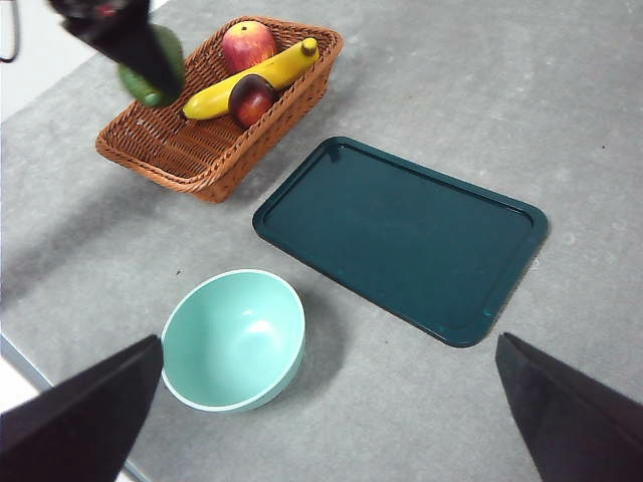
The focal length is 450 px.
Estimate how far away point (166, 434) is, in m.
0.38
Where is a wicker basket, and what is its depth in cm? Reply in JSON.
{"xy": [202, 158], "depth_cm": 56.4}
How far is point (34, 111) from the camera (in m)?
0.72
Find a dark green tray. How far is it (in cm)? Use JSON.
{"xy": [429, 245], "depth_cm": 43.3}
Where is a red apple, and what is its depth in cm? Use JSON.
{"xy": [248, 44], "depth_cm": 58.3}
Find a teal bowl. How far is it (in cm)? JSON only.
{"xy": [233, 335], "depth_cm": 40.9}
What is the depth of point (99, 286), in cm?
48.5
